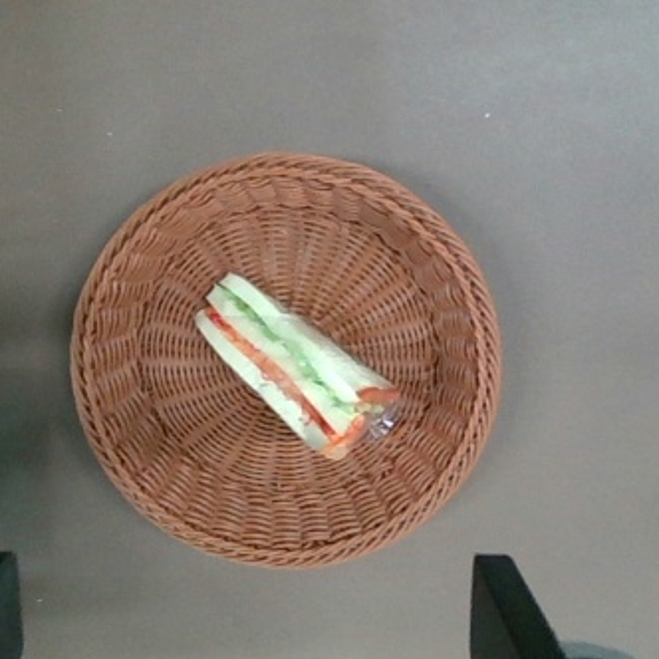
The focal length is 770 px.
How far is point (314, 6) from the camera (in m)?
0.527
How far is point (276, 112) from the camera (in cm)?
54.2
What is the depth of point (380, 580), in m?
0.619
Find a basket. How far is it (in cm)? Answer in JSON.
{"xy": [324, 231], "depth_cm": 54.4}
